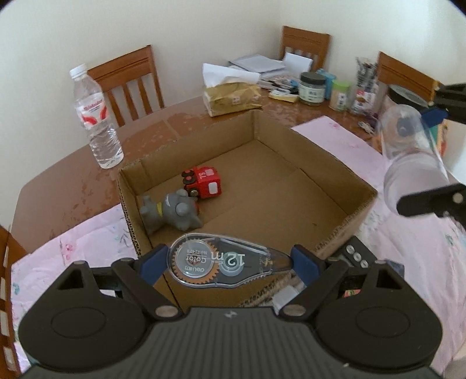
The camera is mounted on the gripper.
If the grey toy animal and the tissue pack swapped places, would the grey toy animal look bigger to the camera afterward?
A. no
B. yes
-> A
First claim: the tissue pack is nearer the camera than the red toy truck. Second claim: the red toy truck is nearer the camera than the tissue pack. Which is true, the second claim or the first claim?
A. the second claim
B. the first claim
-> A
